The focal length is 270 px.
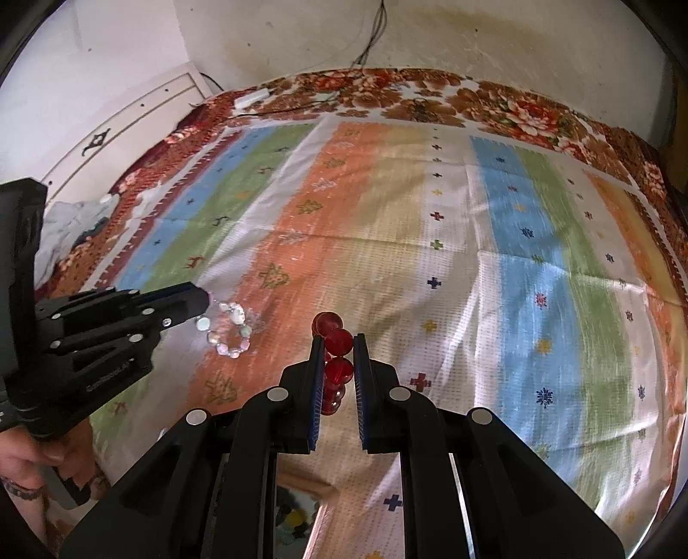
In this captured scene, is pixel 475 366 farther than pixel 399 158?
No

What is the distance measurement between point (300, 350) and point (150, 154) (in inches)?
36.89

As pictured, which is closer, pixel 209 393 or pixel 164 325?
pixel 164 325

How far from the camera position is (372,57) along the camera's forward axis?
27.19 inches

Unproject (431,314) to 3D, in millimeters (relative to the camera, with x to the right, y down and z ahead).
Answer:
(93, 35, 266)

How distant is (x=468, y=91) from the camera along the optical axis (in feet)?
1.978

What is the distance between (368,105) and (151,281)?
706 mm

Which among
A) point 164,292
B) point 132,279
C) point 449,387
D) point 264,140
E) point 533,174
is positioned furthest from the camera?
point 264,140

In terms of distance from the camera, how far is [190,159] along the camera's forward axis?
607 mm

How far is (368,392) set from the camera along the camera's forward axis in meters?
0.079

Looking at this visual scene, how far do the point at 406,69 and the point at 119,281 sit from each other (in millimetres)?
1026

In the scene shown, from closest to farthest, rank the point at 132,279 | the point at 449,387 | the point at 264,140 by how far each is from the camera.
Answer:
the point at 449,387, the point at 132,279, the point at 264,140

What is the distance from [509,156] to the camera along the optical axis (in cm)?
45.2

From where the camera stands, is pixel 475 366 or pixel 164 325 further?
pixel 475 366

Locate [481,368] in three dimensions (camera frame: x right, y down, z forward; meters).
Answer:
(0.137, 0.085, 0.226)

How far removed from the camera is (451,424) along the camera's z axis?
0.216 ft

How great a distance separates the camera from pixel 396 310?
27.6cm

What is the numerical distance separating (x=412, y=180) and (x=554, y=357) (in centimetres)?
33.9

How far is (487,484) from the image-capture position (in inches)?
1.57

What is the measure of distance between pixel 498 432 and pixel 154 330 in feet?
0.512

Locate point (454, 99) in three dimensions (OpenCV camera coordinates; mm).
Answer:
(340, -556, 613)

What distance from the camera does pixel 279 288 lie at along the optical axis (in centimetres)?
31.2

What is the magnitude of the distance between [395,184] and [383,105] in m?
0.427
